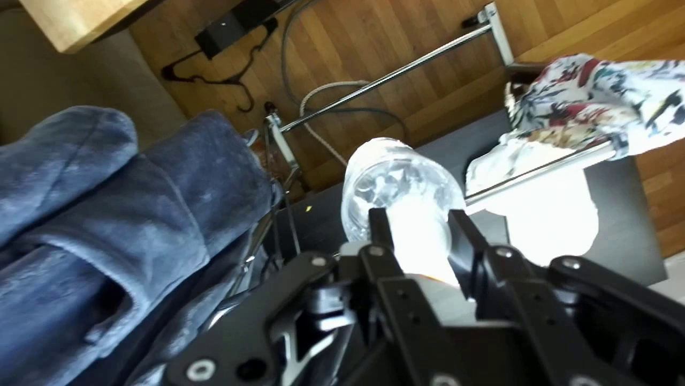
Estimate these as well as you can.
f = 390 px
Looking through the camera, the metal rail at (390, 75) is about 113.0 cm away.
Measured point to point, the wood floor at (428, 22) and the floral cloth at (626, 102) are 85.2 cm apart.
The wood floor at (428, 22) lies at roughly 119.8 cm from the camera.
Between the floral cloth at (626, 102) and the point at (391, 135), the one lying at greater depth is the point at (391, 135).
The point at (655, 22) lies at roughly 118.9 cm from the camera.
